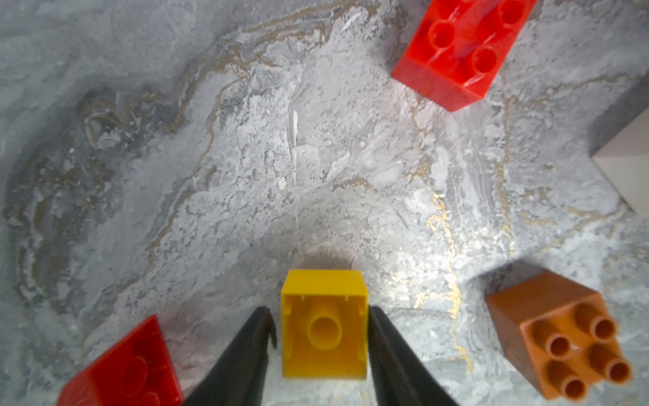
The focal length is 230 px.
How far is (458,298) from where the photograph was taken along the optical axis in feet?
0.34

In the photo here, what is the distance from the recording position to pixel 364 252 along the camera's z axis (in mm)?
103

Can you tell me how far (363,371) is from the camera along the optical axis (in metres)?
0.08

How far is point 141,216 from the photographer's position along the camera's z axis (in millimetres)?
104

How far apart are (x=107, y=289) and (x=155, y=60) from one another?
102 millimetres

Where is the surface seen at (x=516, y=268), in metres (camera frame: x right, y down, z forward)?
(0.088, 0.032, 0.101)

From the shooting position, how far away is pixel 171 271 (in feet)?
0.35

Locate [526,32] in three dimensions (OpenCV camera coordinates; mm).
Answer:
(86, -61, 93)

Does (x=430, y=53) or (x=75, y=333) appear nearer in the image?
(x=430, y=53)

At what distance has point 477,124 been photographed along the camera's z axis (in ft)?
0.32

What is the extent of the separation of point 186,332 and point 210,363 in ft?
0.06

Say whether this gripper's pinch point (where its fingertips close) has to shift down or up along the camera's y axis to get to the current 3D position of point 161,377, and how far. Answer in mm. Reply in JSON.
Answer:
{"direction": "down", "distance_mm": 30}

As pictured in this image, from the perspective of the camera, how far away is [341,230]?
0.10 meters

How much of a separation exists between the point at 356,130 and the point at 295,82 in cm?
3.3

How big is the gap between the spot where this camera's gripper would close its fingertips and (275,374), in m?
0.04

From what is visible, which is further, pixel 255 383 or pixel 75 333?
pixel 75 333

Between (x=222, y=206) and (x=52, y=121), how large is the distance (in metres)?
0.09

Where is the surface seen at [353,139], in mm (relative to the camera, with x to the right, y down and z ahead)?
(15, -21, 99)

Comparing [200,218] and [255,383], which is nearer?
[255,383]

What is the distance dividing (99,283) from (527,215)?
0.20 metres

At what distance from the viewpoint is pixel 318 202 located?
10.1 centimetres

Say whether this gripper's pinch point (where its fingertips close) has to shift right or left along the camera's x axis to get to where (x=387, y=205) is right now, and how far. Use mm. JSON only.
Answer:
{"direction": "right", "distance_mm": 30}

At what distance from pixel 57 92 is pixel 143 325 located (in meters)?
0.10

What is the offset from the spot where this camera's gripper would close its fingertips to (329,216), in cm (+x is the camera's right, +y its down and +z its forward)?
(0.4, -4.1, 0.6)

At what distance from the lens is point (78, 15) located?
99 mm
